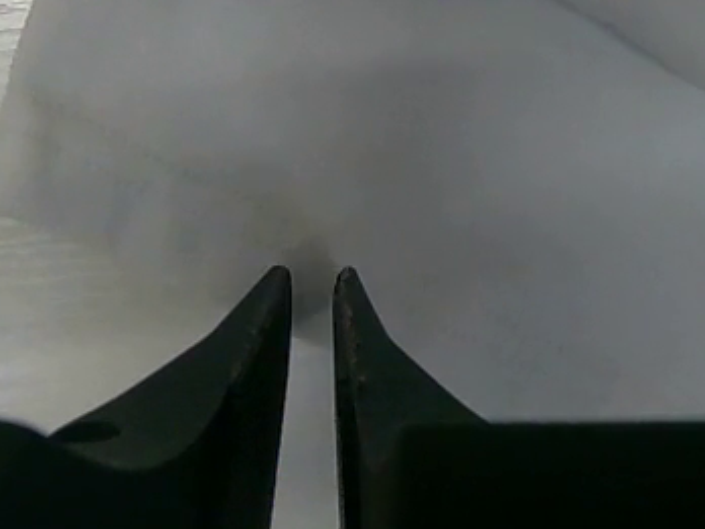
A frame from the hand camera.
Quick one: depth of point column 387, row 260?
6.6 inches
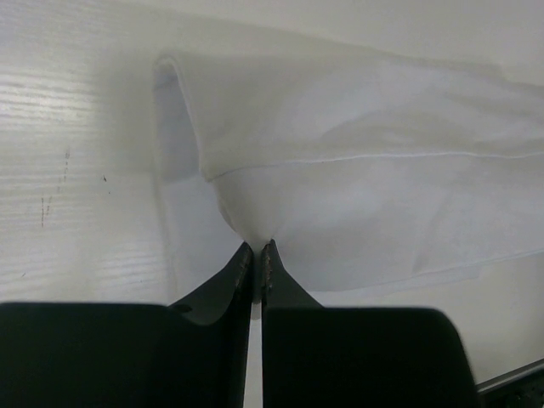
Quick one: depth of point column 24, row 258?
7.5 inches
